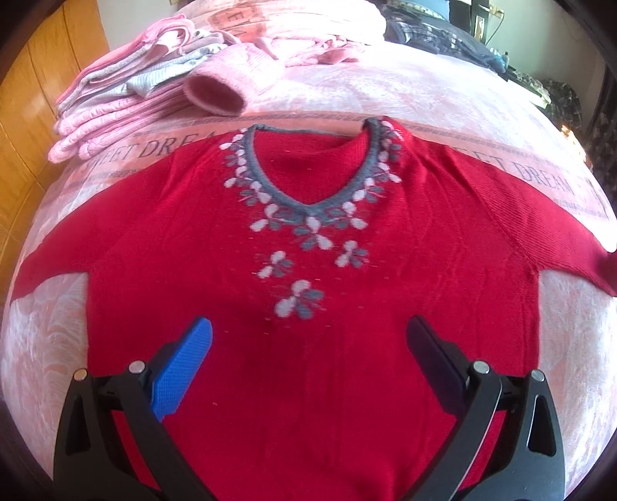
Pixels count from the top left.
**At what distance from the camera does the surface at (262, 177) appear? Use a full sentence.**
In camera coordinates, the surface at (262, 177) has a depth of 223 mm.

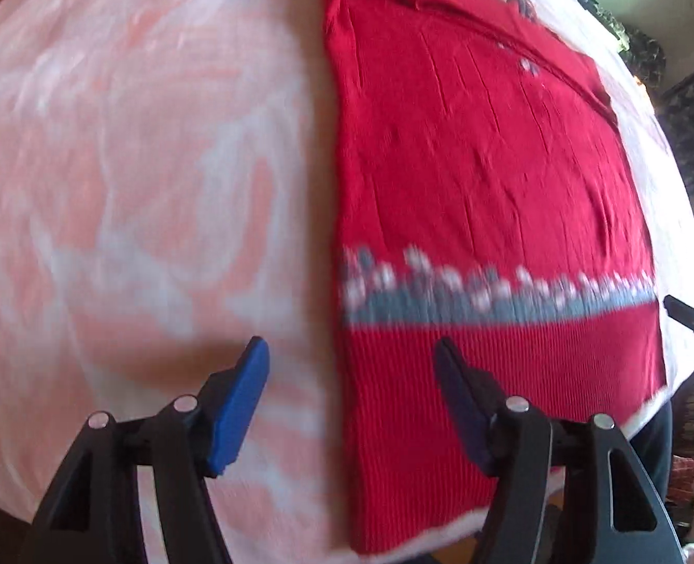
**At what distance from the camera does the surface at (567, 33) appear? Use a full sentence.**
In camera coordinates, the surface at (567, 33) has a depth of 377 mm.

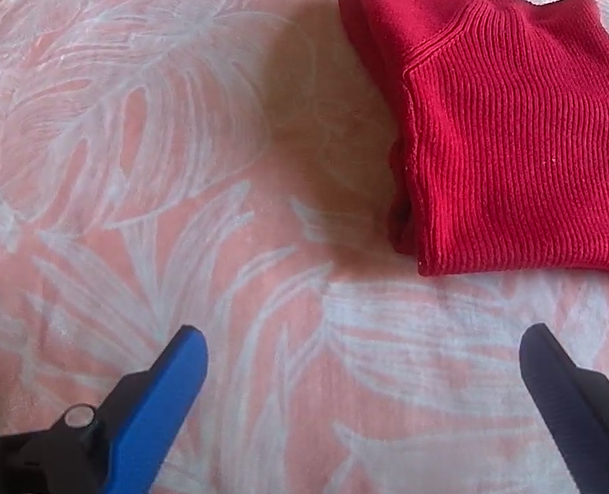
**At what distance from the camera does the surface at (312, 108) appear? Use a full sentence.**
In camera coordinates, the surface at (312, 108) has a depth of 284 mm.

